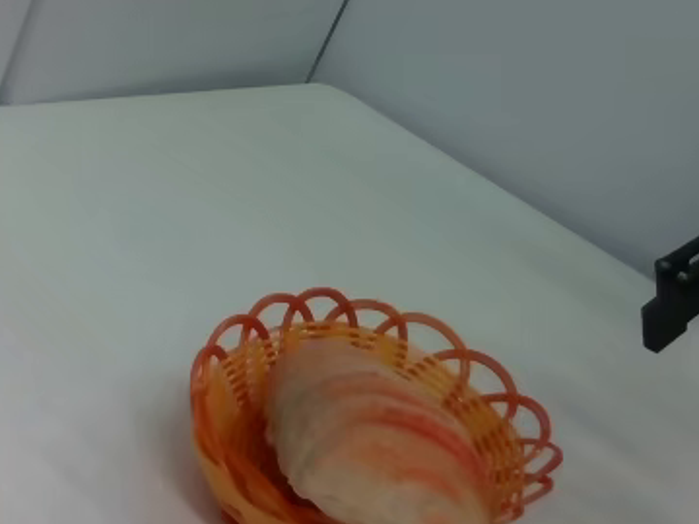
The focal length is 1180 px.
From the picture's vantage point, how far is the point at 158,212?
0.594m

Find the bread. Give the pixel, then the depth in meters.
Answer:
(379, 453), 0.374 meters

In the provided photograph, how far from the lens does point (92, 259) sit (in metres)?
0.520

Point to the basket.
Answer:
[515,427]

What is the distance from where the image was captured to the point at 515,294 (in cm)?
72.3

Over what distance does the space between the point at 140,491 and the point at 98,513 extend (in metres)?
0.022

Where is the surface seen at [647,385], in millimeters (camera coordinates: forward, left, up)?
(692, -166, -69)

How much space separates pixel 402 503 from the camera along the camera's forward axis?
0.369 meters

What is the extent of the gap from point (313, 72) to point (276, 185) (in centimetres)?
28.9

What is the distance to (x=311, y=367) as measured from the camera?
41.4 centimetres

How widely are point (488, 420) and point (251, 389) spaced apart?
0.108 meters

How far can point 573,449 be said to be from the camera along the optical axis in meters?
0.577

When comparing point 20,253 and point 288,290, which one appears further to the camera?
point 288,290

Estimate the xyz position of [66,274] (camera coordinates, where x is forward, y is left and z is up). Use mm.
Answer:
(498, 120, -6)

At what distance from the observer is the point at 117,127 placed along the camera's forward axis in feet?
2.193

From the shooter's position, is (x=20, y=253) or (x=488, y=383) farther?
(x=488, y=383)

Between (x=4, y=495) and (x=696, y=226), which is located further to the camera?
(x=696, y=226)

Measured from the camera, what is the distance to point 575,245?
864 mm

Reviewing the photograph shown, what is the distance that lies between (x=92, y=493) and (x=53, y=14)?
0.321 m
